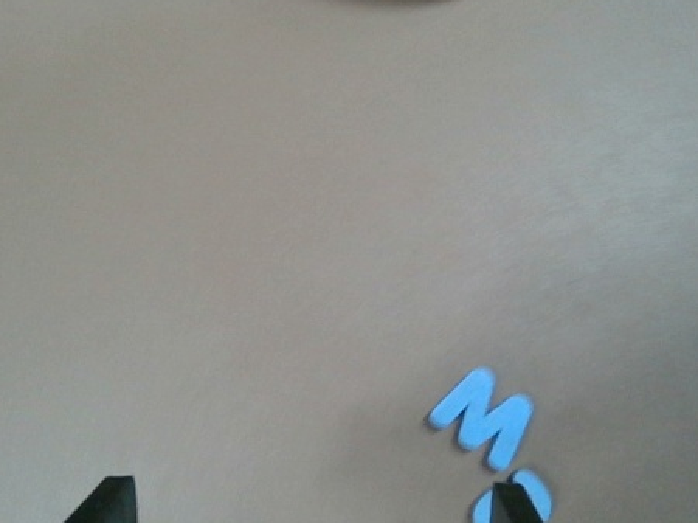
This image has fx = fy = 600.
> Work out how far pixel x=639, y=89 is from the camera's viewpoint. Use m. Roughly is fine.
0.29
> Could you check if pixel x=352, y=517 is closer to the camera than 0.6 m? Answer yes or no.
yes
